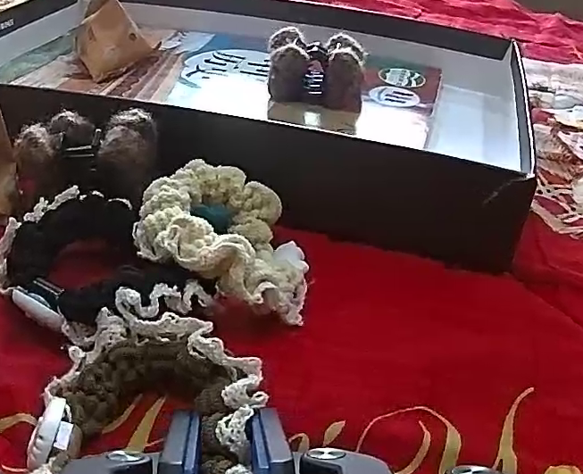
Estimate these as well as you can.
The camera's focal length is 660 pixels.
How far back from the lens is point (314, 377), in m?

0.190m

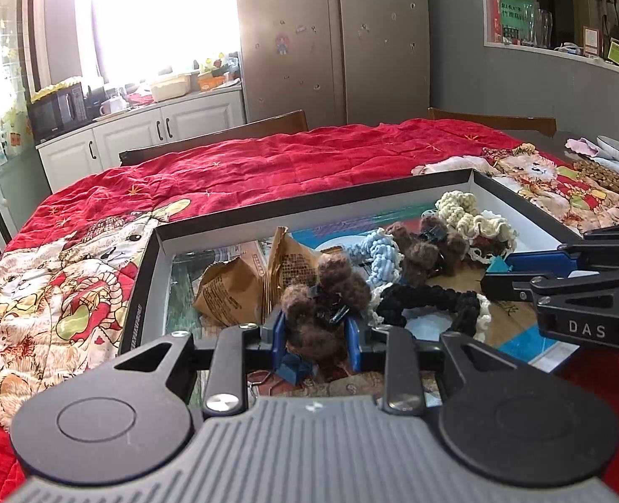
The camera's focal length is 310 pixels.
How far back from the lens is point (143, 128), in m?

1.458m

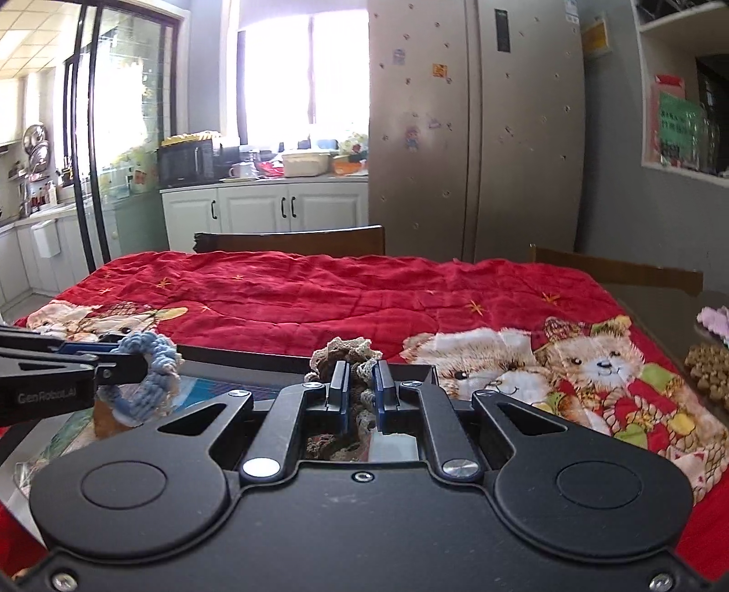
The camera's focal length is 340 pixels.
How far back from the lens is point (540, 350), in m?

0.312m

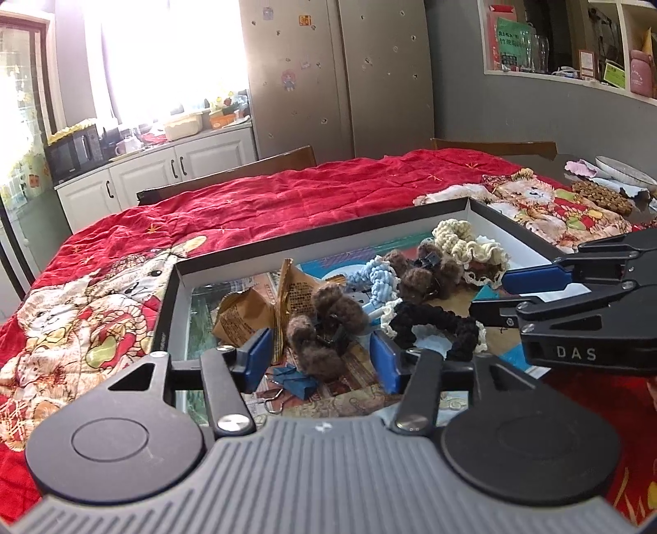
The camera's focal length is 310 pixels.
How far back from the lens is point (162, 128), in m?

1.602m

